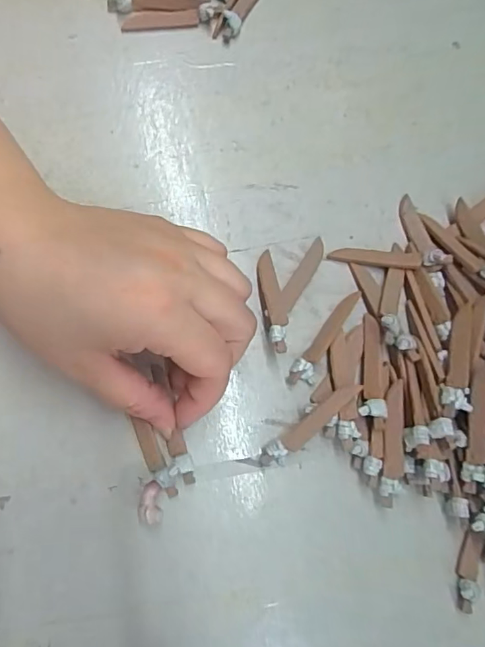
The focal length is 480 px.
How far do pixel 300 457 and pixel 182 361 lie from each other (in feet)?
0.292

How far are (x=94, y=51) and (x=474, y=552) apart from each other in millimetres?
334

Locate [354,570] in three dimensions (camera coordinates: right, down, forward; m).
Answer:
(0.052, 0.120, 0.242)

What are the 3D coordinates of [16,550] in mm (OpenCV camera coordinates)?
(-109, 109, 216)

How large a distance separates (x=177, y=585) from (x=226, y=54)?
0.289 m

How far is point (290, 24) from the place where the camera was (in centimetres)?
29.8

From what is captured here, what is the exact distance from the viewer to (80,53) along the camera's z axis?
0.276m

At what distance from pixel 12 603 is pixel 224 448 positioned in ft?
0.404

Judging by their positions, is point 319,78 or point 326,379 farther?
point 319,78

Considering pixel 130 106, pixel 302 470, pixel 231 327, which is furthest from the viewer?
pixel 130 106

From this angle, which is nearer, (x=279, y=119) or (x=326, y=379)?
(x=326, y=379)

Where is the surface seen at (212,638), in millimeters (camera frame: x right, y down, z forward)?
(-15, 147, 223)

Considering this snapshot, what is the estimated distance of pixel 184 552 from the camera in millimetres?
230

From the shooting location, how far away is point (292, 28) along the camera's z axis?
29.7cm

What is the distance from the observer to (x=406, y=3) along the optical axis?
30.8cm

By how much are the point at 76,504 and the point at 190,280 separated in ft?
0.407

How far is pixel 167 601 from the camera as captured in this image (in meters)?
0.223

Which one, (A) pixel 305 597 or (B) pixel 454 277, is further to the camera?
(B) pixel 454 277

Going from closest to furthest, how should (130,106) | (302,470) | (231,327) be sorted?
(231,327) < (302,470) < (130,106)

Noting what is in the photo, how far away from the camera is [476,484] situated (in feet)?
0.778

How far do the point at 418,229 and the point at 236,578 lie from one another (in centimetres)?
20.3

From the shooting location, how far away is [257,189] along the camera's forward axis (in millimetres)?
274

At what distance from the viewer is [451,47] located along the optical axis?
31.0 cm
